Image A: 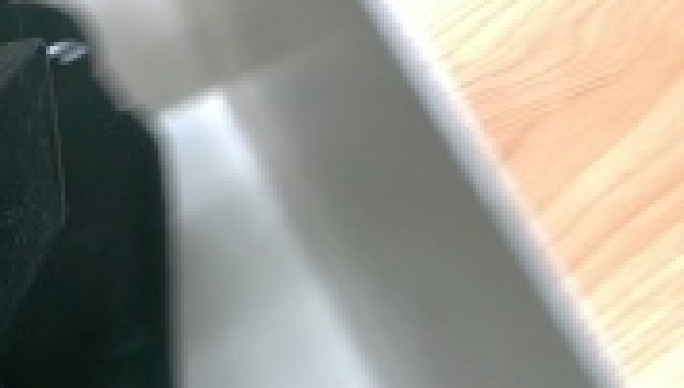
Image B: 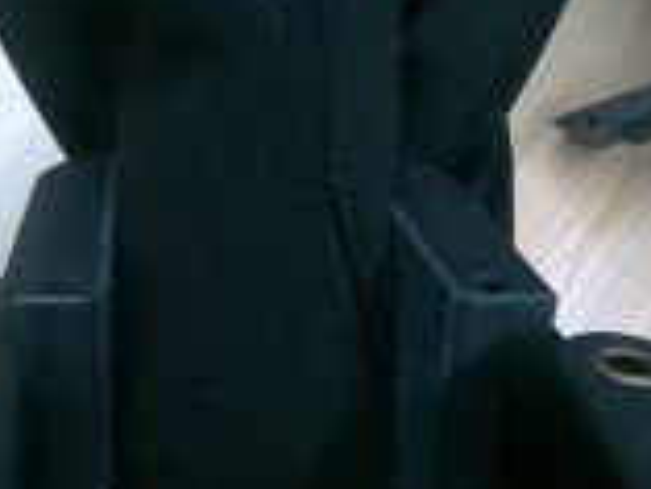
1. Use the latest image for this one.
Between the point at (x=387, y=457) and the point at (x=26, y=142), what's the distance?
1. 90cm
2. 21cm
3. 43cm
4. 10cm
2
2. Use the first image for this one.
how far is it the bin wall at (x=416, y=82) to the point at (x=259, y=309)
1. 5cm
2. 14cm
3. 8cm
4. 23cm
2
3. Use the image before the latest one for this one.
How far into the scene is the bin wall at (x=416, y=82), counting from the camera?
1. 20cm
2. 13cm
2
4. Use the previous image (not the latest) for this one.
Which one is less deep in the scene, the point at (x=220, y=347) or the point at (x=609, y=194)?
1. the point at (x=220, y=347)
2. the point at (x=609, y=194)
1
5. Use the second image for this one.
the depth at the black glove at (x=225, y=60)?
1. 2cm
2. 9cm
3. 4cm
2
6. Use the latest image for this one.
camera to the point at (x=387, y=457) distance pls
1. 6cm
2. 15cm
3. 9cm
3
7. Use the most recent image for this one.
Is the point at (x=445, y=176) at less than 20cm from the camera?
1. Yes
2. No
1
